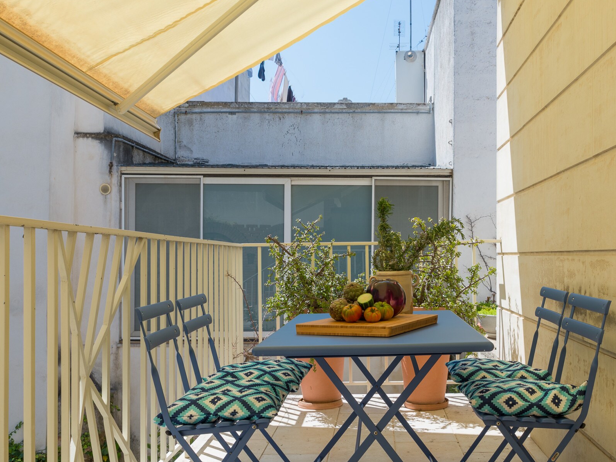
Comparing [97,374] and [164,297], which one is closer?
[164,297]

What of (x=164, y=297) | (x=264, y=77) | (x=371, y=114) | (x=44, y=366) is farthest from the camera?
(x=264, y=77)

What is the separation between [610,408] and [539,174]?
1320 millimetres

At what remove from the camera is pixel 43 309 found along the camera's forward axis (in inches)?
324

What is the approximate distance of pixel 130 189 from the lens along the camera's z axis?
26.1ft

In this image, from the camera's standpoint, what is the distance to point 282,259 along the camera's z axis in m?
4.29

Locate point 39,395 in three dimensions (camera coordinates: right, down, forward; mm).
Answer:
(-3235, 2009, 7799)

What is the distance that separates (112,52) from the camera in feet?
9.13

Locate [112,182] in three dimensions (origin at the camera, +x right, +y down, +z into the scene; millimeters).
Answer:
(-2392, -594, 7956)

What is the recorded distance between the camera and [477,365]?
2518mm

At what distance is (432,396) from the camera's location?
13.1 feet

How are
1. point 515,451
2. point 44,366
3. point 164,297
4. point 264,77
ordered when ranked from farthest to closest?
point 264,77, point 44,366, point 164,297, point 515,451

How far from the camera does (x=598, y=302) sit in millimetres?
1983

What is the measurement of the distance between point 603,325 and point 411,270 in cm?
133

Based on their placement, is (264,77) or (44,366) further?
(264,77)

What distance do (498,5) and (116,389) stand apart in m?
6.37

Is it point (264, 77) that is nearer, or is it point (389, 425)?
point (389, 425)

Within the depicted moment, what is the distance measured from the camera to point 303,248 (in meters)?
4.41

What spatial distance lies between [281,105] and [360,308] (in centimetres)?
729

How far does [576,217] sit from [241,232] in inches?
222

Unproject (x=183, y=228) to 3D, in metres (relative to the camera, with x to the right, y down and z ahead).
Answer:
(-1.53, -0.03, 7.90)

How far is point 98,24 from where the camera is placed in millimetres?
2562

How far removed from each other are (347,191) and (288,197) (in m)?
0.74
